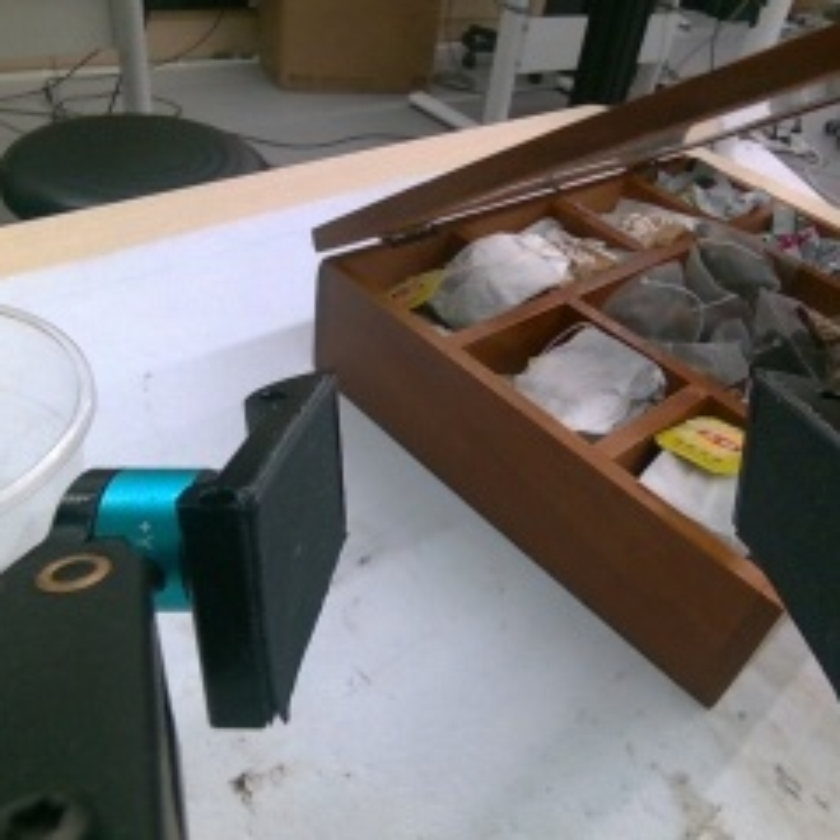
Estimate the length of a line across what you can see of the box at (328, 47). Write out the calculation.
Real size: about 54.6 cm
Edge pixels: (260, 47), (432, 47)
Size in pixels = 432 - 260 = 172 px
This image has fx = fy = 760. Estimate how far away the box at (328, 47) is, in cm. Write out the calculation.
Distance = focal length * real size / size in pixels = 760 * 54.6 / 172 = 241.3 cm
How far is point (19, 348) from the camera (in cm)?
15.7
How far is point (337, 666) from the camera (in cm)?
21.4
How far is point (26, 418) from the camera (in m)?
0.158
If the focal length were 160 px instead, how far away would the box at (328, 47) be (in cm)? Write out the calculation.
Distance = focal length * real size / size in pixels = 160 * 54.6 / 172 = 50.8 cm
